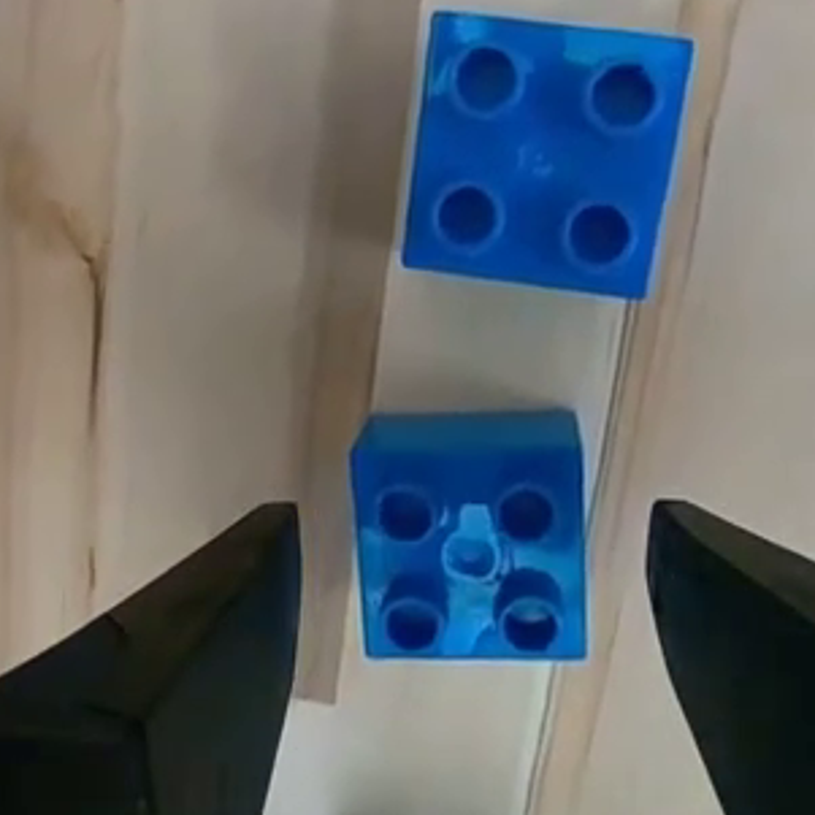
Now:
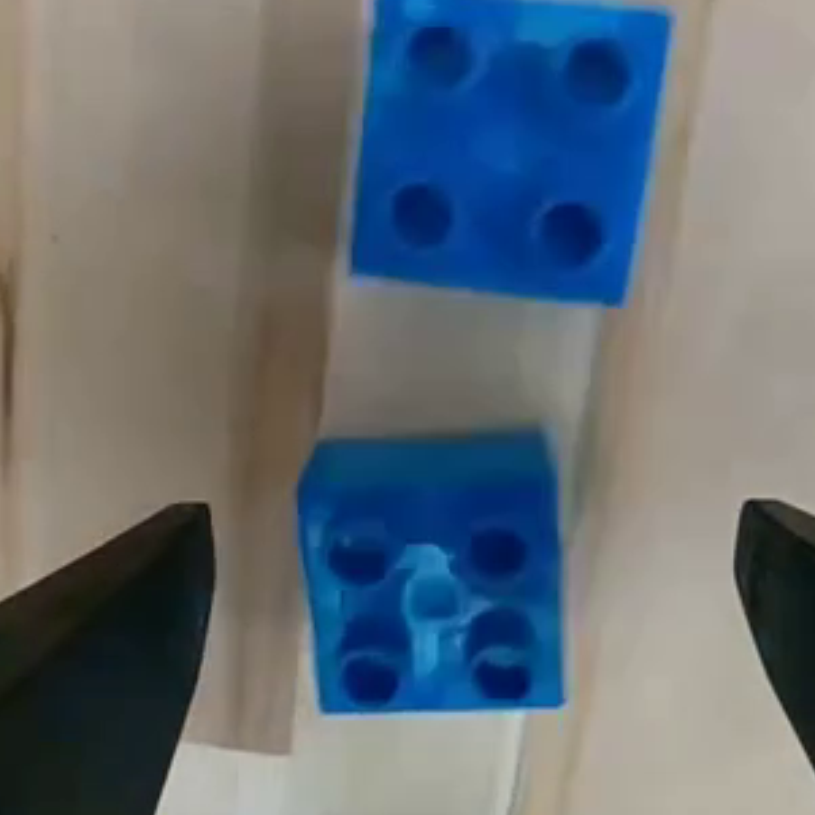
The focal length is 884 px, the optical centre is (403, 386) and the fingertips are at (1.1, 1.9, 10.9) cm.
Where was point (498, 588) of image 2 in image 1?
[527, 549]
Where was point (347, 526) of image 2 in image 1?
[394, 490]
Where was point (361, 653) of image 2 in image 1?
[403, 603]
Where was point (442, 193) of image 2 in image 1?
[487, 196]
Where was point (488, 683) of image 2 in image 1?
[518, 635]
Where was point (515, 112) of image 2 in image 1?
[552, 126]
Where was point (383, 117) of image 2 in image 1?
[436, 128]
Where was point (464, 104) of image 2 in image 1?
[509, 118]
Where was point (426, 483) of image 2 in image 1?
[465, 454]
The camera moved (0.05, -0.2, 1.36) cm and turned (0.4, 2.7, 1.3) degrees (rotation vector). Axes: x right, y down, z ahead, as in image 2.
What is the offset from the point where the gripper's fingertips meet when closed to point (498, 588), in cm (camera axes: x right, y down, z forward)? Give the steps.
Same point in image 1: (527, 549)
Lens distortion: small
Corrected for the turn = (527, 549) rotated by (-0.4, -2.7, -1.3) degrees = (489, 552)
Parallax in y = 552 - 588 = -36 px
Pixels from centre = 552 - 386 = 166 px
Depth = (focal length * move down - pixels from centre * move ahead) / parallax = (884 * (-0.2) - 166 * 1.36) / (-36) = (-176.8 - 225.76) / (-36) = -402.56 / (-36) = 11.2 cm
Right of the camera = (x - centre x) * depth / focal length = (498 - 403) * 11.2 / 884 = 1.2 cm
Down from the camera = (y - centre y) * depth / focal length = (588 - 386) * 11.2 / 884 = 2.6 cm
From the fingertips = (right, down, depth) - fingertips = (1.2, 2.6, 11.2) - (1.1, 1.9, 10.9) = (0.1, 0.7, 0.3) cm
If I closed now, would that point be between the fingertips? yes
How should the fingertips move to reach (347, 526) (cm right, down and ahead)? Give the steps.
Same point in image 1: (394, 490)
Lens distortion: small
Corrected for the turn = (394, 490) rotated by (-0.4, -2.7, -1.3) degrees = (355, 497)
Parallax in y = 497 - 526 = -29 px
Pixels from centre = 497 - 386 = 111 px
Depth = (focal length * move down - pixels from centre * move ahead) / parallax = (884 * (-0.2) - 111 * 1.36) / (-29) = (-176.8 - 150.96) / (-29) = -327.76 / (-29) = 11.3 cm
Right of the camera = (x - centre x) * depth / focal length = (347 - 403) * 11.3 / 884 = -0.7 cm
Down from the camera = (y - centre y) * depth / focal length = (526 - 386) * 11.3 / 884 = 1.8 cm
From the fingertips = (right, down, depth) - fingertips = (-0.7, 1.8, 11.3) - (1.1, 1.9, 10.9) = (-1.8, -0.1, 0.4) cm
If I closed now, would that point be between the fingertips? yes
